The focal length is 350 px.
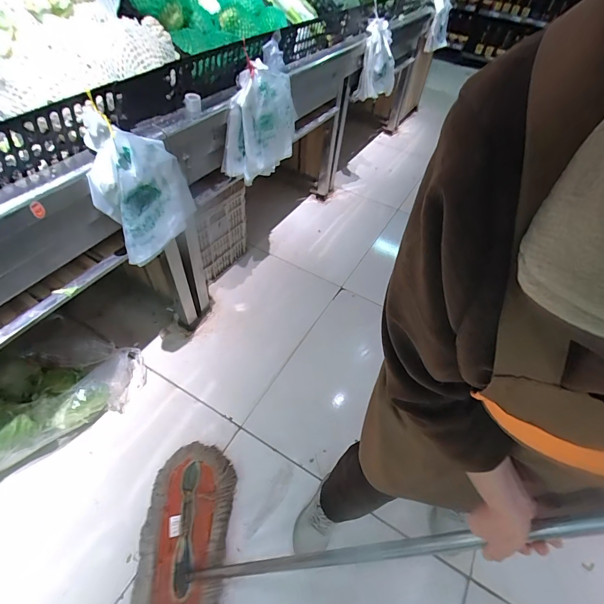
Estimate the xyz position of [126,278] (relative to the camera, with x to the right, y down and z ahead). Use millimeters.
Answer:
(-727, -98, 1435)

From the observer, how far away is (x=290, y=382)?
148.7 cm

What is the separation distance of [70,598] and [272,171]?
4.812 ft

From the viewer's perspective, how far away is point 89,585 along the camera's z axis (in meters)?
0.95

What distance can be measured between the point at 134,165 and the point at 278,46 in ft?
2.69

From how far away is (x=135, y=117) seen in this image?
31.66 inches

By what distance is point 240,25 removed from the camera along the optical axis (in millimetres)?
1080

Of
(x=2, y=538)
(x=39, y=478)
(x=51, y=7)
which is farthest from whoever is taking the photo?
(x=39, y=478)

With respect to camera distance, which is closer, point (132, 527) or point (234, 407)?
point (132, 527)

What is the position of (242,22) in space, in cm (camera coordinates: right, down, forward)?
(-18.6, -87.4, 108.5)

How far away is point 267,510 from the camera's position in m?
1.09

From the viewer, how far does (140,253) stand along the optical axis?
0.88 metres

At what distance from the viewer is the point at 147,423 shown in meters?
1.26

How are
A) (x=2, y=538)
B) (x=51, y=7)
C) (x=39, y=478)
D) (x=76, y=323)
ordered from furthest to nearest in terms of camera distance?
(x=76, y=323)
(x=39, y=478)
(x=2, y=538)
(x=51, y=7)

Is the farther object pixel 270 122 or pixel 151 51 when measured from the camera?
pixel 270 122

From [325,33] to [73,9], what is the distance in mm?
1222

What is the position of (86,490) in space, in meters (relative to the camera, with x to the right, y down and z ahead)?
(-0.680, 0.597, 1.097)

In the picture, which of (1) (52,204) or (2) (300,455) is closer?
(1) (52,204)

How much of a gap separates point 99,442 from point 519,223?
55.76 inches

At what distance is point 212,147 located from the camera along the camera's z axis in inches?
42.89

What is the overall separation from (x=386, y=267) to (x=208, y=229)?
3.369 feet

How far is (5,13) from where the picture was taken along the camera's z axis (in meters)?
0.63

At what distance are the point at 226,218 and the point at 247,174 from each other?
0.42 m
